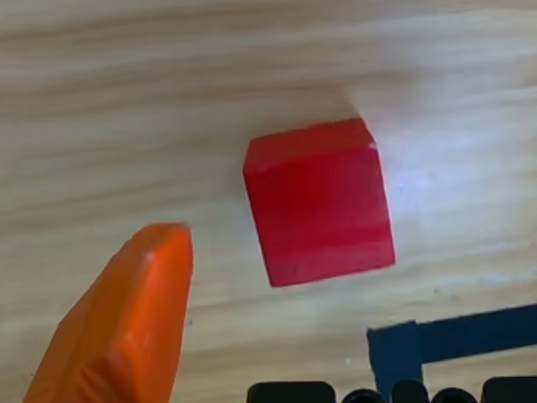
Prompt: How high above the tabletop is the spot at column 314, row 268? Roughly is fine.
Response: roughly 4 cm

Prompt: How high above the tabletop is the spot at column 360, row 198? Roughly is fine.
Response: roughly 4 cm

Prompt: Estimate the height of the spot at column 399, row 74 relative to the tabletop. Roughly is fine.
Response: roughly 0 cm

